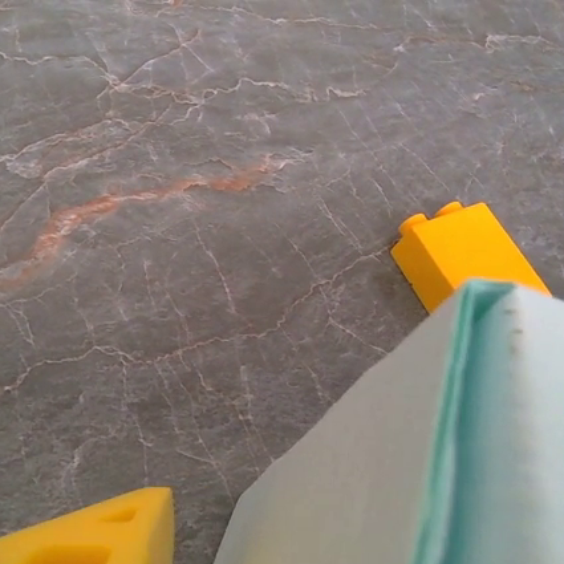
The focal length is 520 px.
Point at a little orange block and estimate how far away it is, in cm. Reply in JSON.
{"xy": [459, 246], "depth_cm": 16.1}
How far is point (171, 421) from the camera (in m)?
0.136
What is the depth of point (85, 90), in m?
0.176
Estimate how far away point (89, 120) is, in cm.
17.1
